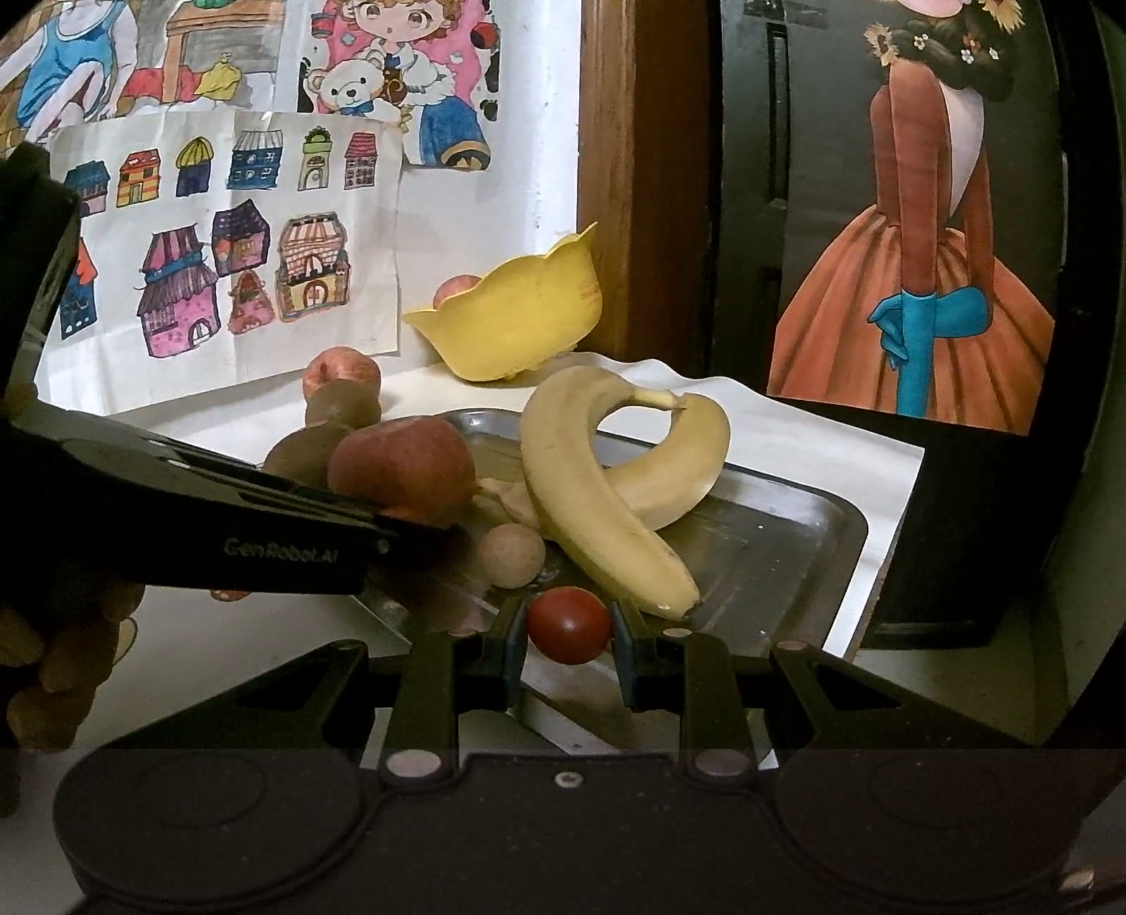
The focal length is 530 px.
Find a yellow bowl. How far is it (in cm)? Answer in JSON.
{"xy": [533, 310], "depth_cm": 43.3}
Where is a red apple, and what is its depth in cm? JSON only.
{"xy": [342, 360], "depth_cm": 38.5}
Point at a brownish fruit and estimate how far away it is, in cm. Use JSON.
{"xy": [412, 465], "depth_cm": 22.3}
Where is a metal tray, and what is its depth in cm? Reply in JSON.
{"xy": [772, 551], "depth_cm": 23.8}
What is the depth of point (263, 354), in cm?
41.9
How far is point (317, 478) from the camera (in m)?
0.255
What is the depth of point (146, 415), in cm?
34.3
